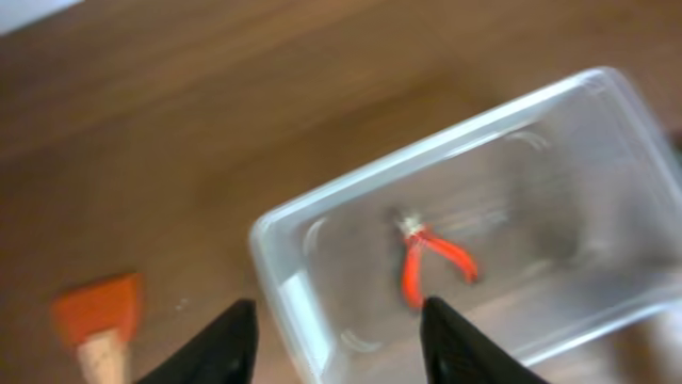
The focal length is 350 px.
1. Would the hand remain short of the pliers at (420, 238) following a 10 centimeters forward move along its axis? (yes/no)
yes
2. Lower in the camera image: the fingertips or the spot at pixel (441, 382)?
the spot at pixel (441, 382)
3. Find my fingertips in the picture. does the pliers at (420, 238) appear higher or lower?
higher
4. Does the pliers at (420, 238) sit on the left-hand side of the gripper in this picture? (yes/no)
no
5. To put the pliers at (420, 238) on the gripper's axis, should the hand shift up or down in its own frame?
down
